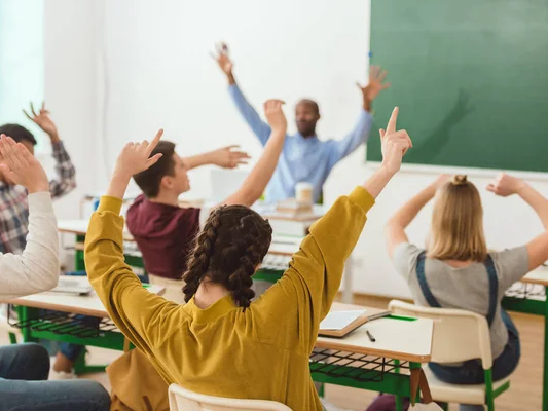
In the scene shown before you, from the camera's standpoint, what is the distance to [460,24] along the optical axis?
5396mm

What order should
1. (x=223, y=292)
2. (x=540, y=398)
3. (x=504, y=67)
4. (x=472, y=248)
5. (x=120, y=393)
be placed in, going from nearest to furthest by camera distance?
(x=223, y=292) < (x=120, y=393) < (x=472, y=248) < (x=540, y=398) < (x=504, y=67)

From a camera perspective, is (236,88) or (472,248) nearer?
(472,248)

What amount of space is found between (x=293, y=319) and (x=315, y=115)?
3.95 meters

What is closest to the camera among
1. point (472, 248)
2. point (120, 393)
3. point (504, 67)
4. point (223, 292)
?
point (223, 292)

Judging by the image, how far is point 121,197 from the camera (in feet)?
6.22

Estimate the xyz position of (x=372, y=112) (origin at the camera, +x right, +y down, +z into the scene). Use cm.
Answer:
(69, -65, 571)

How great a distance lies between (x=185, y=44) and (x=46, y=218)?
474 centimetres

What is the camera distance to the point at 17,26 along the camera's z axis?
6.38 metres

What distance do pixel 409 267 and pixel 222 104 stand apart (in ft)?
12.1

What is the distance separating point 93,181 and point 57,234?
509 centimetres

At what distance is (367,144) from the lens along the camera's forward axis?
584 centimetres

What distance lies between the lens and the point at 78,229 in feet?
14.1

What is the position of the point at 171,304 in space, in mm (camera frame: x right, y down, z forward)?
(-229, 221, 1821)

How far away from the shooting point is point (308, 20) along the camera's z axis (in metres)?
5.94

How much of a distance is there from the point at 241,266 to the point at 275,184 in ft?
13.1

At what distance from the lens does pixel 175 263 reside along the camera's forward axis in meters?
2.97

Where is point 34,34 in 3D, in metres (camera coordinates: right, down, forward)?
(-1.86, -1.33, 6.35)

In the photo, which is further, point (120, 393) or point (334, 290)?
point (120, 393)

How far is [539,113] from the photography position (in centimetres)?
522

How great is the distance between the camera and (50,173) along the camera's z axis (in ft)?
21.3

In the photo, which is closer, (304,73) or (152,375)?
(152,375)

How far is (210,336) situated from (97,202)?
3161 millimetres
